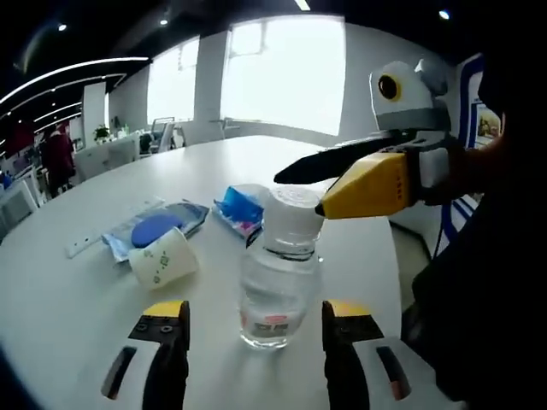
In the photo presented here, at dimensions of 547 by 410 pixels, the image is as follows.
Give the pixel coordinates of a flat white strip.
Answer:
(82,244)

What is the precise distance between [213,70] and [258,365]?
3307 millimetres

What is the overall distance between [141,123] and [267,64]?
354.5cm

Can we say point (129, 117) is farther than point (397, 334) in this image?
Yes

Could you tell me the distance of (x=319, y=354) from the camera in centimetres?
16.4

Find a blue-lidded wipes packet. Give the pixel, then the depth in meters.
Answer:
[154, 229], 0.307 meters

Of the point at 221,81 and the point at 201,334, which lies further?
the point at 221,81

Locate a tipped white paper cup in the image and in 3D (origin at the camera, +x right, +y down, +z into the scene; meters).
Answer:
[164, 260], at (-0.126, 0.055, 0.205)

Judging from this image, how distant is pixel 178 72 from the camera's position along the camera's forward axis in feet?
8.041

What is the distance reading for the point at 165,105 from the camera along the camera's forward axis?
294.3cm

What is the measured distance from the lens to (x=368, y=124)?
1.543 metres

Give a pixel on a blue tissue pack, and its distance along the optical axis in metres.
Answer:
(241, 207), 0.390 metres

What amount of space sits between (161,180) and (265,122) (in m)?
2.101

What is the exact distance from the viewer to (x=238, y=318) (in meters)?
0.205

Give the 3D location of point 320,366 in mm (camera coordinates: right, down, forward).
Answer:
(65, 171, 150)

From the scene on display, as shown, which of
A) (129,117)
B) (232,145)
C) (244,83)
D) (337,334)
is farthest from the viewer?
(129,117)

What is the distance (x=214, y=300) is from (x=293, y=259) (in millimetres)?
176

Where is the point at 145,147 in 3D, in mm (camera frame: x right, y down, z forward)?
(-1864, -1118, 2308)

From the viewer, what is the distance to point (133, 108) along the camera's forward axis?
3291 millimetres

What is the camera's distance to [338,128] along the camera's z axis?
1811 millimetres

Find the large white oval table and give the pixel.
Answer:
(77, 282)

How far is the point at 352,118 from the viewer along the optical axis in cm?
161.9
